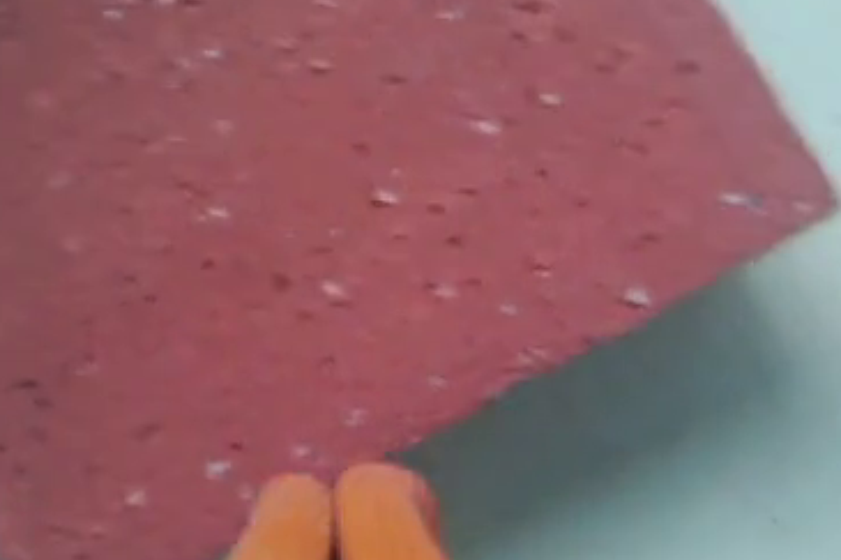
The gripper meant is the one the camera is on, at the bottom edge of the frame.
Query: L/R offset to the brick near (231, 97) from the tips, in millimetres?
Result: left by 14
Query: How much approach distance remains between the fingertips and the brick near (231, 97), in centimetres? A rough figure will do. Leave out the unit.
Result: 5
